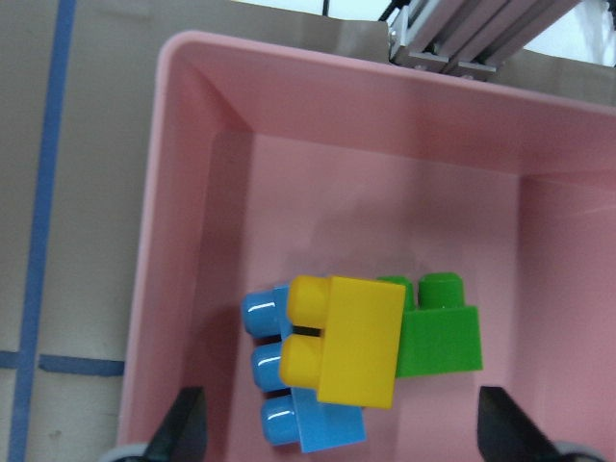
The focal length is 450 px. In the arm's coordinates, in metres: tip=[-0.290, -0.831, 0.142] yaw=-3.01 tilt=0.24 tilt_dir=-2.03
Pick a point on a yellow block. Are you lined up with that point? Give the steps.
Yellow block: pixel (349, 363)
Going straight down, the gripper lands at: (317, 354)
Error right in the image: about 0.017 m
Error up in the image: about -0.004 m
Image right, in the arm's axes = (cos(yaw), sin(yaw)) = (cos(-3.01), sin(-3.01)) = (-0.991, -0.131)
Image up, in the arm's axes = (-sin(yaw), cos(yaw)) = (0.131, -0.991)
Move = error right * image right + error up * image up = 0.017 * (-0.991, -0.131) + (-0.004) * (0.131, -0.991) = (-0.017, 0.002) m
New position = tip + move = (-0.290, -0.831) + (-0.017, 0.002) = (-0.307, -0.829) m
Length of the move = sqrt((-0.017)^2 + 0.002^2) = 0.017 m
Lined up (within 0.02 m)? 0.017 < 0.02, so yes
